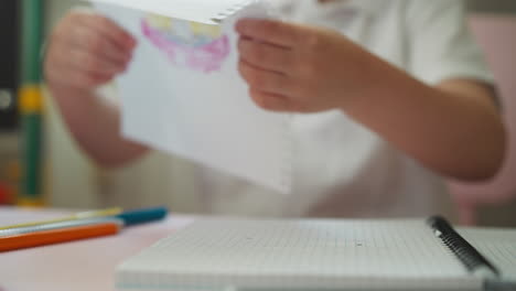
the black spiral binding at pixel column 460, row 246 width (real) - 13 mm
